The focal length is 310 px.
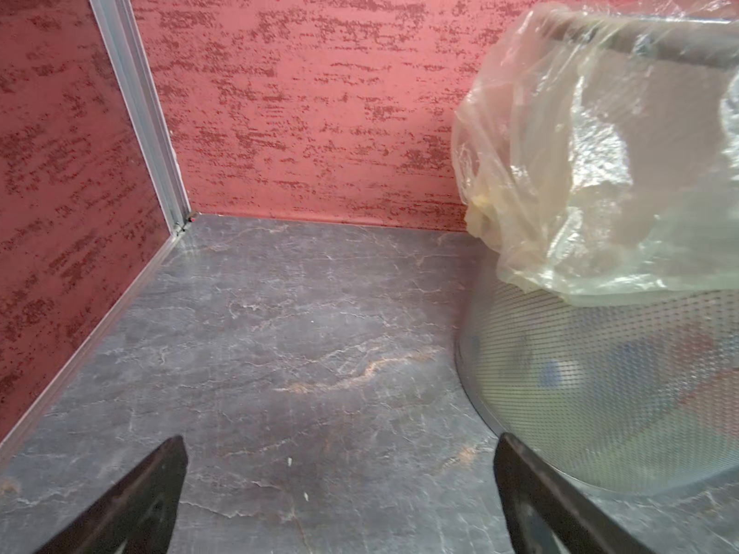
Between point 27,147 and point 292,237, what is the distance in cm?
31.7

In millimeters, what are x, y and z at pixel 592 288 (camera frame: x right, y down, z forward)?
(100, 5, 152)

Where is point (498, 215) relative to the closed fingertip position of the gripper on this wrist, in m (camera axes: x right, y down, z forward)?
(0.079, -0.082, 0.083)

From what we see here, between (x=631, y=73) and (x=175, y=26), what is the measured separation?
507mm

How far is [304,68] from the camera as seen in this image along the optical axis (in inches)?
16.74

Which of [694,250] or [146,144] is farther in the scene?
[146,144]

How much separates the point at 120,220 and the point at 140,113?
15.1cm

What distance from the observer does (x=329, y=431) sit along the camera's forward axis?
0.287m

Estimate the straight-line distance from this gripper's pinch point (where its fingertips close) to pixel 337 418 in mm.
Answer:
217

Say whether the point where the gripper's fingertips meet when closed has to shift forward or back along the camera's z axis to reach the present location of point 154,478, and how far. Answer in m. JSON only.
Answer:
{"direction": "back", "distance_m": 0.020}

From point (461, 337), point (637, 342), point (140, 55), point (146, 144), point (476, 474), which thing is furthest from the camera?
point (146, 144)

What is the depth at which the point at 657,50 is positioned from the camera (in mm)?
126

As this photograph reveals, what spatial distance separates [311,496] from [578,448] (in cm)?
20.7

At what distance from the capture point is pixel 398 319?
39.7 centimetres

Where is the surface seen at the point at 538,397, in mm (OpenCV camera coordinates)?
(127, 86, 252)

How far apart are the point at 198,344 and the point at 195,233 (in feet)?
0.723

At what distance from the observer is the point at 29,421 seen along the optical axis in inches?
11.89

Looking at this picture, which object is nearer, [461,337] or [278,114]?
[461,337]

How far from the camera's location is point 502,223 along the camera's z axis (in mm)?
173

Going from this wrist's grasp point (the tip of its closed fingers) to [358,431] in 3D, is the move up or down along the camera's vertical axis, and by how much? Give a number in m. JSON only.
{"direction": "down", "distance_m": 0.084}

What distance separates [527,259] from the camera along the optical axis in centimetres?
15.8

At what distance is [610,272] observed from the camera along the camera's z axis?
0.479 feet

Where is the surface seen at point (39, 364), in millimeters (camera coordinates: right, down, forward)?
(-373, 93, 316)

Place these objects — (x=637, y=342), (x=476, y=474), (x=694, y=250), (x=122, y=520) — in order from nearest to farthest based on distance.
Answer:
(x=122, y=520) < (x=694, y=250) < (x=637, y=342) < (x=476, y=474)

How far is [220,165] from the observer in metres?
0.511

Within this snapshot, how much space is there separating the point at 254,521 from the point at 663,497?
1.090 feet

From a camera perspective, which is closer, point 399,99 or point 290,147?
point 399,99
